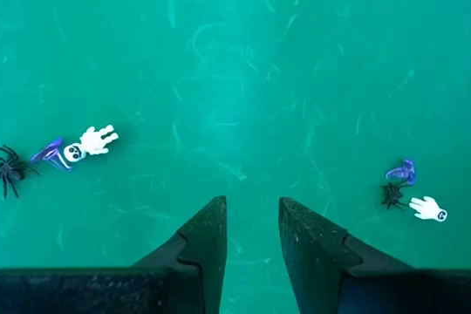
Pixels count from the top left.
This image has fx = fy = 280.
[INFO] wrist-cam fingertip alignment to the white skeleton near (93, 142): 0.10 m to the left and 0.00 m up
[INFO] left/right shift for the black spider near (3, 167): 0.16 m to the left
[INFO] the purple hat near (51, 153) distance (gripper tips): 0.15 m
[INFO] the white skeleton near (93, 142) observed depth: 0.19 m
